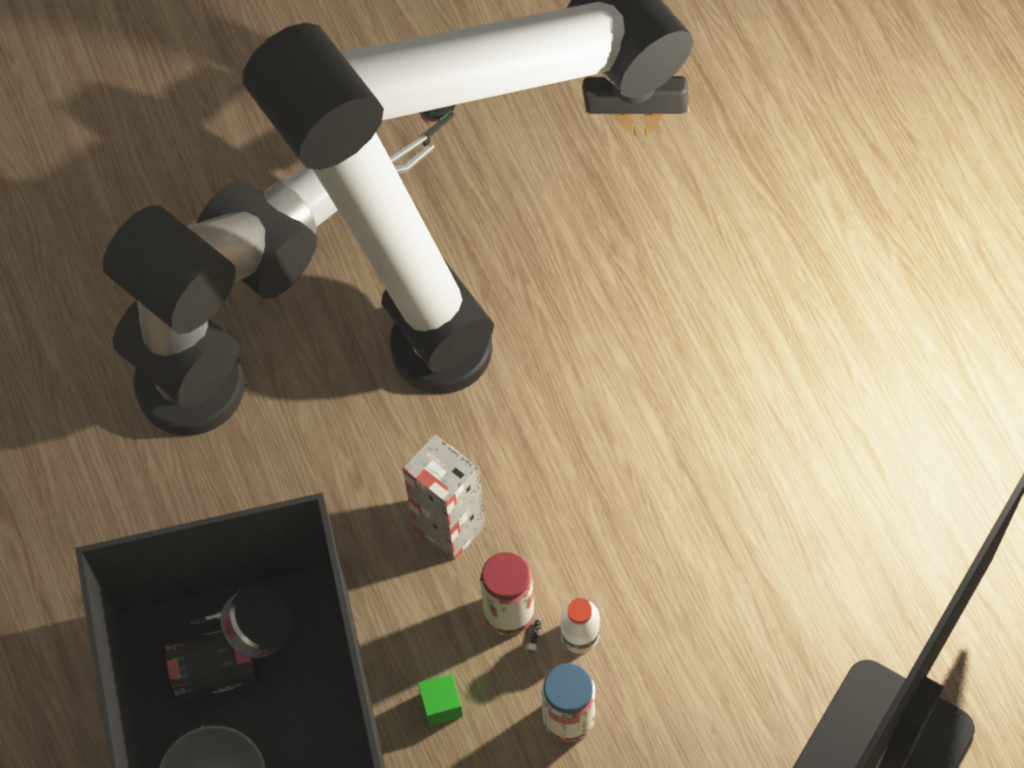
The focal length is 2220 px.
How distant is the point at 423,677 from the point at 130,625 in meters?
0.380

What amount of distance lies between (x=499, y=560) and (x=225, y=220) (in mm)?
558

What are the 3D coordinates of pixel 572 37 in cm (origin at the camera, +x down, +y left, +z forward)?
(-38.2, -6.7, 244.8)

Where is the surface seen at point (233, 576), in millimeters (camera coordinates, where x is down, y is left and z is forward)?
(243, 352, 2809)

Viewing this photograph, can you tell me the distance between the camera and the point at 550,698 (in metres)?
2.635

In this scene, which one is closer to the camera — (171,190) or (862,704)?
(862,704)

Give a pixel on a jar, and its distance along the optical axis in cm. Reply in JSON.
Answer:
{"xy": [568, 702], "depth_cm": 263.3}

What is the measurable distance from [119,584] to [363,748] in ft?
1.192

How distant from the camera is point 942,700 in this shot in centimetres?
274.1

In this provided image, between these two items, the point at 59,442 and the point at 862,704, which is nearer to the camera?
the point at 862,704

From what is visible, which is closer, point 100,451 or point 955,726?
point 955,726

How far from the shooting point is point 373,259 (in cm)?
262.3

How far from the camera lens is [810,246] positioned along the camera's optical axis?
3030 millimetres

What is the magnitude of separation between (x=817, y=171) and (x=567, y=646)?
0.776 m

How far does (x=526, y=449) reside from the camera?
9.556 ft

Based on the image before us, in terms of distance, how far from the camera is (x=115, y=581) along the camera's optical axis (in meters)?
2.735

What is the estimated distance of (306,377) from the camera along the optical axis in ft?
9.733

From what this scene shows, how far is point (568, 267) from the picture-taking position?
3.027 meters
